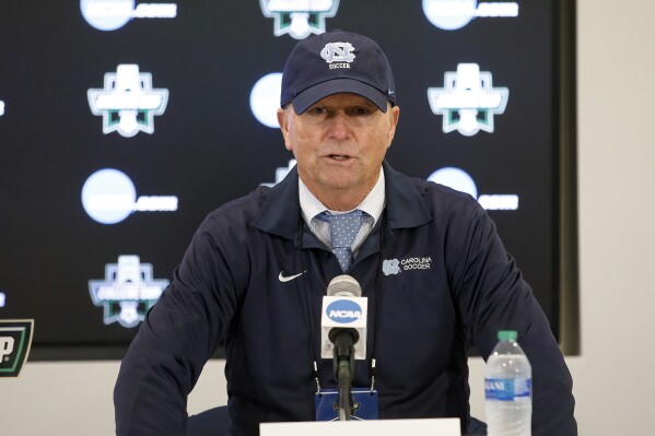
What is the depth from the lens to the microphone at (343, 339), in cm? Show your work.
Edge pixels: (343, 275), (343, 420)
Physical size across the line of sight ~ 20.1 cm
Size in pixels = 420 - 275 = 145 px
Focal length ~ 3210 px
Distance from the camera = focal length * physical size / size in pixels = 3210 * 20.1 / 145 = 445.0 cm
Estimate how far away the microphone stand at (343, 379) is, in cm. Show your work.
Edge pixels: (343, 327), (343, 421)
Physical size across the line of sight ~ 12.8 cm
Size in pixels = 421 - 327 = 94 px
Distance from the camera = focal length * physical size / size in pixels = 3210 * 12.8 / 94 = 437.1 cm
